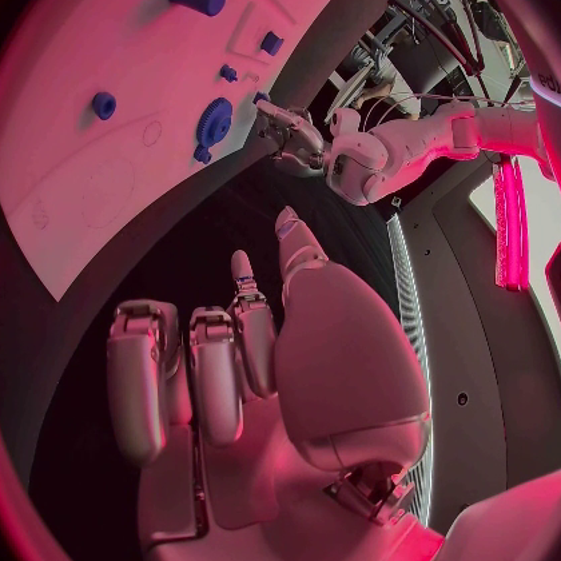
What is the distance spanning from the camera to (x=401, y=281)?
1.808 meters

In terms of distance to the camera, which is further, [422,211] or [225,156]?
[422,211]

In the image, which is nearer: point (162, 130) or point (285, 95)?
point (162, 130)

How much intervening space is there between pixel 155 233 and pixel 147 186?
0.394ft

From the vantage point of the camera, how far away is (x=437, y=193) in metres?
1.789

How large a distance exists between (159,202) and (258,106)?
196 millimetres

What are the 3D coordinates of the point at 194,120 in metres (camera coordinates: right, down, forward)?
(-0.109, -0.159, 0.178)

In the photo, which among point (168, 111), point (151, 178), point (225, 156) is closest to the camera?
point (168, 111)

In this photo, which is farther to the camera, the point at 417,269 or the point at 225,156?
the point at 417,269

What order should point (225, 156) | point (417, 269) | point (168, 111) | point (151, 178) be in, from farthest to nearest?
point (417, 269), point (225, 156), point (151, 178), point (168, 111)

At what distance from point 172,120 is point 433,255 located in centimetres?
227.6

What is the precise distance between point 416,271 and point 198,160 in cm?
220.4

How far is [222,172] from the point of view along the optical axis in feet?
1.310

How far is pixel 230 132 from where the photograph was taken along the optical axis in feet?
0.916

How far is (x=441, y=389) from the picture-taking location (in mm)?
931

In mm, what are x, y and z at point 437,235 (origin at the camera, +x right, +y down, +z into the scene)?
(1812, -440, 1579)

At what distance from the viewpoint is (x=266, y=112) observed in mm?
238

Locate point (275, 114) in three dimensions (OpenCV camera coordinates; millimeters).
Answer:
(-10, -207, 236)

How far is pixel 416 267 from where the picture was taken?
5.589 ft

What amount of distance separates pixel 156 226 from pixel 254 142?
12.25 inches

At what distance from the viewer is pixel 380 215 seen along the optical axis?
7.714ft

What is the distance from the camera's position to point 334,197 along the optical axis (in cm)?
148.0

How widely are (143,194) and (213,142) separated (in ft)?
0.368
